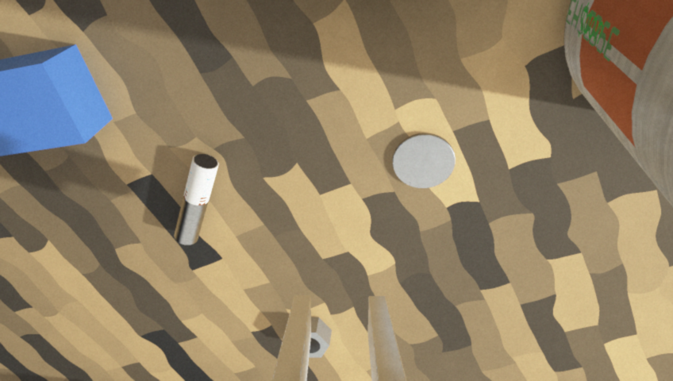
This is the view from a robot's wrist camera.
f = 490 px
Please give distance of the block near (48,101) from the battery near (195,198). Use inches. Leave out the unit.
2.5
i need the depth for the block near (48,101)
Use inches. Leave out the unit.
6.8
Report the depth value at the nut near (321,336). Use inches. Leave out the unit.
9.6
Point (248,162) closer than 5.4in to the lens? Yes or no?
no
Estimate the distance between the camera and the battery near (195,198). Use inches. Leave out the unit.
8.0
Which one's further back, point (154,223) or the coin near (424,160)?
point (154,223)
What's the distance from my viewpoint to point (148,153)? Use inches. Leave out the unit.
8.1
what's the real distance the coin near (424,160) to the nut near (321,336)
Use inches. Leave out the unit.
4.3
